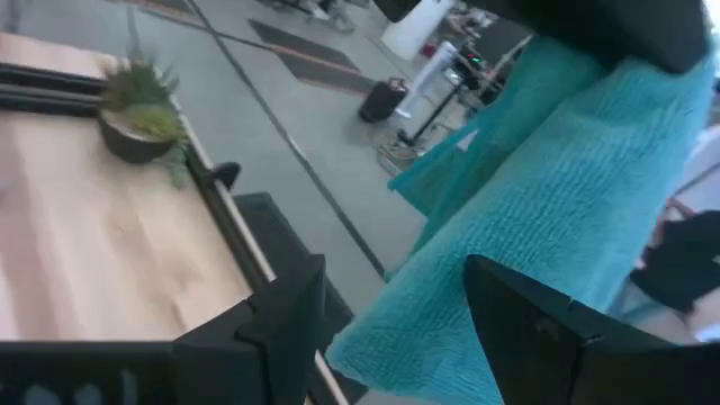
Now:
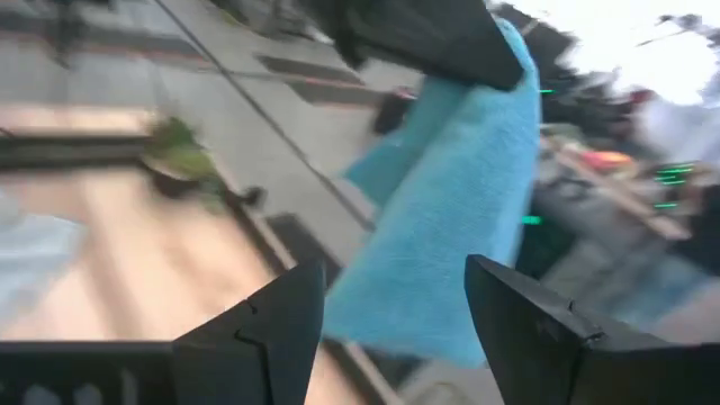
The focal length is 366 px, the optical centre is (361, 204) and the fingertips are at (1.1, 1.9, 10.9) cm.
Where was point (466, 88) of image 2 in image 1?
[605, 68]
